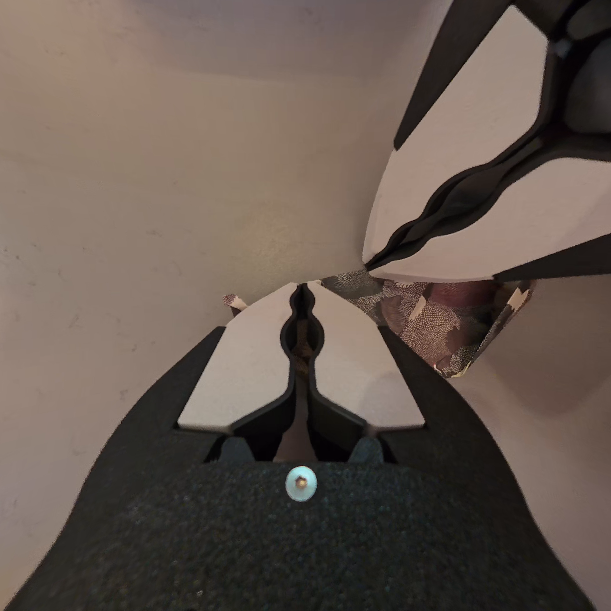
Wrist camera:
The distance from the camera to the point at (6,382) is 16.7 centimeters.
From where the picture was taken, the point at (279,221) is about 15.1 centimeters away.
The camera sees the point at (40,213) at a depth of 17.2 centimeters.
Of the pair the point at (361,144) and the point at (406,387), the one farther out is the point at (361,144).
